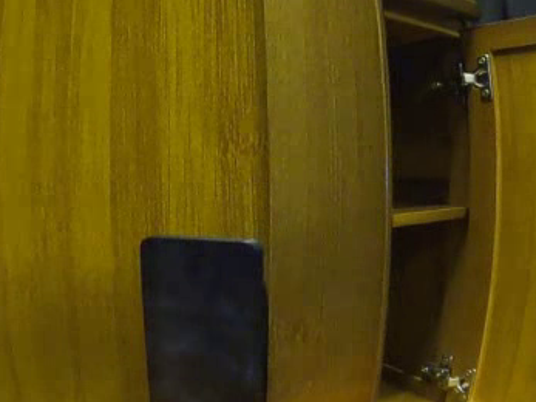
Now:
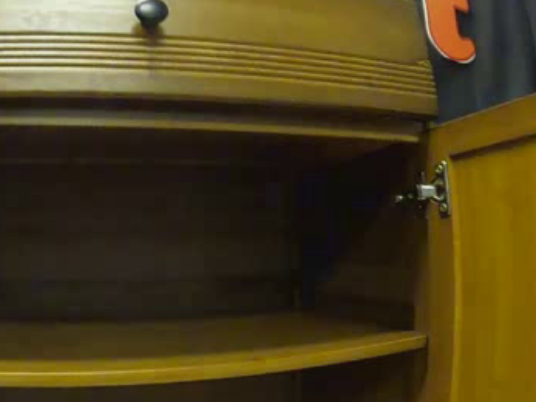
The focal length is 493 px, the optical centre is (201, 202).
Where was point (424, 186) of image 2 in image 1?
[465, 74]
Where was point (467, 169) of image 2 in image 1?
[507, 62]
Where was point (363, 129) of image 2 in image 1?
[422, 20]
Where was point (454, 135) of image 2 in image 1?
[496, 34]
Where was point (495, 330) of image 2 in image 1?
[534, 199]
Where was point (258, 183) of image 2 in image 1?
hidden
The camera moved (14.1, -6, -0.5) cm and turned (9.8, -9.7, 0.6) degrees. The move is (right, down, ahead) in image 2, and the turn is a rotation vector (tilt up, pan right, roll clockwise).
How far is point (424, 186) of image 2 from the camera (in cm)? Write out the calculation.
In image 1: (465, 74)
Lens distortion: too large to triangulate
Depth ~ 40.6 cm
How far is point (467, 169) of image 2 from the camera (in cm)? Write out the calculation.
In image 1: (507, 62)
Lens distortion: too large to triangulate
Depth ~ 36.7 cm
